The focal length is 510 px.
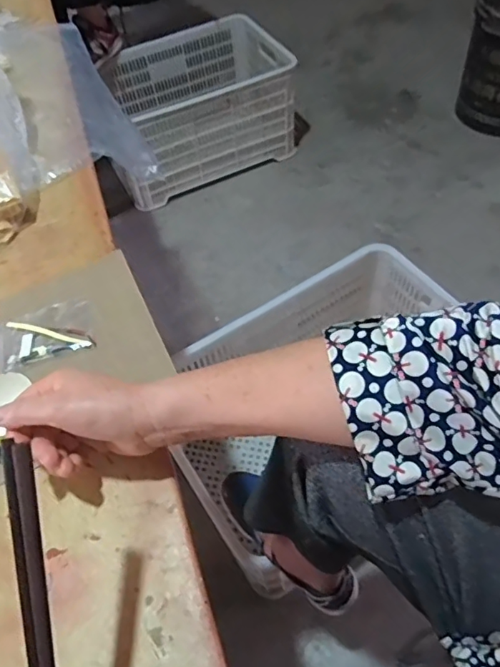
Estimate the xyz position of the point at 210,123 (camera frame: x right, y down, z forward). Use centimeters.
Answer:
(-12.1, -64.7, 158.0)

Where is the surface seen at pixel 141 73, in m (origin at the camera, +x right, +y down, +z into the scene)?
(-0.354, -0.847, 1.668)

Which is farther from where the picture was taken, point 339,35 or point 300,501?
point 339,35

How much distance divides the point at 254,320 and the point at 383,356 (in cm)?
75.5

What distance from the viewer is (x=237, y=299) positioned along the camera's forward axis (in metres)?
1.517

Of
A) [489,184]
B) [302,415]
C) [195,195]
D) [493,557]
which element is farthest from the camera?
[195,195]

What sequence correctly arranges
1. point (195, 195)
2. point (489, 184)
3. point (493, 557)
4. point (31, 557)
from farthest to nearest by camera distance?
point (195, 195), point (489, 184), point (493, 557), point (31, 557)

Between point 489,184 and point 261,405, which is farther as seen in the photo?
point 489,184

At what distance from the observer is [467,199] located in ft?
5.034

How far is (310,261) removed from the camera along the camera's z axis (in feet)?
5.022

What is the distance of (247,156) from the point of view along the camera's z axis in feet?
5.507

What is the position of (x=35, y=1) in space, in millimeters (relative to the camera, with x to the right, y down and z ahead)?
(-376, -581, 898)

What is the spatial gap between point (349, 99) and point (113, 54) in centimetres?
85.5

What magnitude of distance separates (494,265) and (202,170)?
3.073 feet

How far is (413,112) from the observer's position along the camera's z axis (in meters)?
1.781

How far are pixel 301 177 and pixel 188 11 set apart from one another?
0.871m

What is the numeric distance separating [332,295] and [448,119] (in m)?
0.971

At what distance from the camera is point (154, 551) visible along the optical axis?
387 millimetres

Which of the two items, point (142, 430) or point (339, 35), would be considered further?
point (339, 35)

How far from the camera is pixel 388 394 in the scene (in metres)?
0.334

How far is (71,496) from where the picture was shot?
0.422 m

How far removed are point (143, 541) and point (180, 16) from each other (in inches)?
84.75

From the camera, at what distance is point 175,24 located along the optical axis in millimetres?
2026
